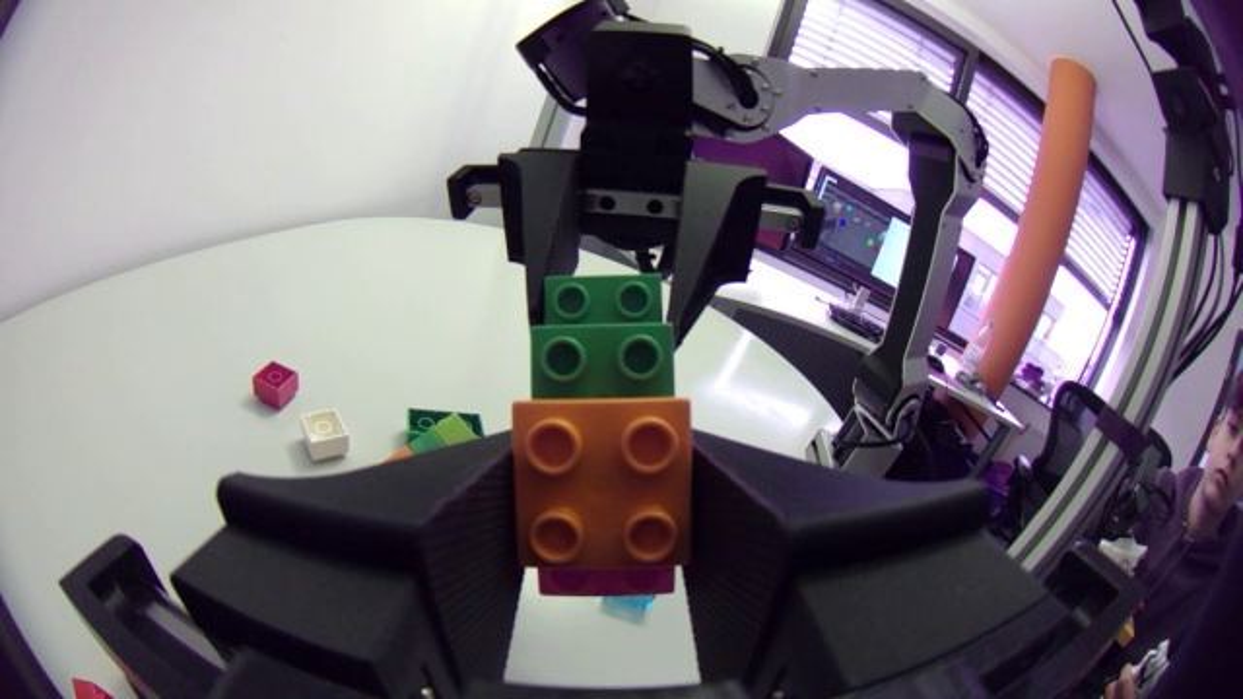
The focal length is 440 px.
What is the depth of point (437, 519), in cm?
4.6
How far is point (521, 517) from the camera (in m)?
0.080
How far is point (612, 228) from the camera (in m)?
0.191
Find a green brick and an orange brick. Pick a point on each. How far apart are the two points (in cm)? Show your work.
Green brick: pixel (606, 332), depth: about 9.3 cm
Orange brick: pixel (604, 476), depth: about 8.0 cm
Difference across the image: about 2.7 cm
Depth difference = 9.3 - 8.0 = 1.3 cm
Straight-line distance = sqrt(difference across the image^2 + depth difference^2) = sqrt(2.7^2 + 1.3^2) = 3.0 cm
